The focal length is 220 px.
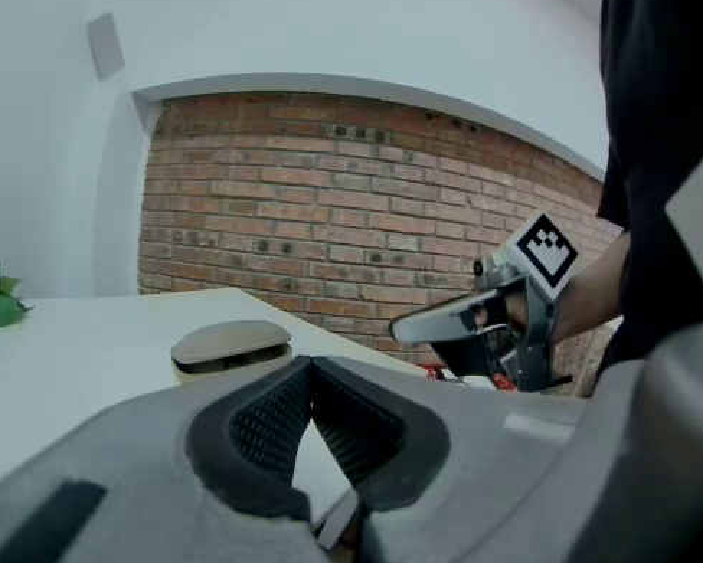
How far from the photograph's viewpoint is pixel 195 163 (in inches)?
21.97

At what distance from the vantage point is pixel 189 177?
1.850ft

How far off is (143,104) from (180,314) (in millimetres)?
807

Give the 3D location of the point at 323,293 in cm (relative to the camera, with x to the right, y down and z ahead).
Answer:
(-9.0, 3.8, 70.7)

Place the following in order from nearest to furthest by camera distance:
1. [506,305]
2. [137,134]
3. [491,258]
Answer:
[506,305]
[491,258]
[137,134]

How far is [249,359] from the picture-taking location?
0.265m

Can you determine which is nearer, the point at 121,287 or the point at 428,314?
the point at 428,314

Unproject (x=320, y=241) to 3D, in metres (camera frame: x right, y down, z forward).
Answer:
(-0.097, -0.128, 0.677)

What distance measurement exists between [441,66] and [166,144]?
100.3 centimetres

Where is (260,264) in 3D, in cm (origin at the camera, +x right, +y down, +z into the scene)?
(-29.4, -5.2, 65.8)

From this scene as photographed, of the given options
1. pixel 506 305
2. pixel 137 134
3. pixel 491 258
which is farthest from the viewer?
pixel 137 134

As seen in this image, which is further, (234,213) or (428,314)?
(234,213)

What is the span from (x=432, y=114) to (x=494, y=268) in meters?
0.767

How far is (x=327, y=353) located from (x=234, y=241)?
0.498m

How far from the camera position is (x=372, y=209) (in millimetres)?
686

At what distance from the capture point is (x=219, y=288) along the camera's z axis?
1.980ft

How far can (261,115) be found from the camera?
568 mm

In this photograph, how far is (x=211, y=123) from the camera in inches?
21.21

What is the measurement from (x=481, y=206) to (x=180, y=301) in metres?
1.020

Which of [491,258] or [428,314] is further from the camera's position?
[491,258]

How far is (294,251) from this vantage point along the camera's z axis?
669 mm

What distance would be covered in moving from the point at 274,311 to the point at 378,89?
72.1 cm

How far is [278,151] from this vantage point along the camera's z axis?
1.981 ft
